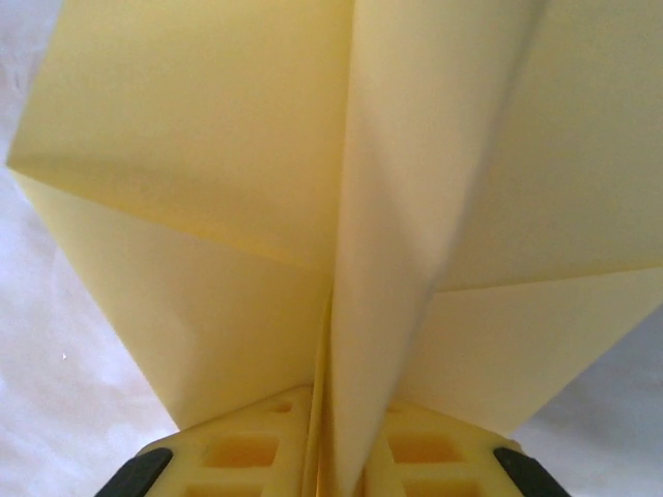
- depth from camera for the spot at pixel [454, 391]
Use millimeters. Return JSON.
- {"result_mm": 87}
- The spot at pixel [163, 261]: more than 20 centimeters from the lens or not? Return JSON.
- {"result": false}
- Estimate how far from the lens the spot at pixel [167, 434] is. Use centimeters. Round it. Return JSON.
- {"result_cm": 11}
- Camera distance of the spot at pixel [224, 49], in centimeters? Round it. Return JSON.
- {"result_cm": 8}
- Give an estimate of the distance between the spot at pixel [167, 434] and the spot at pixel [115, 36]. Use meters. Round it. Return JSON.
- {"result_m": 0.10}
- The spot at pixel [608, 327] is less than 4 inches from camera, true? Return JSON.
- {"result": true}
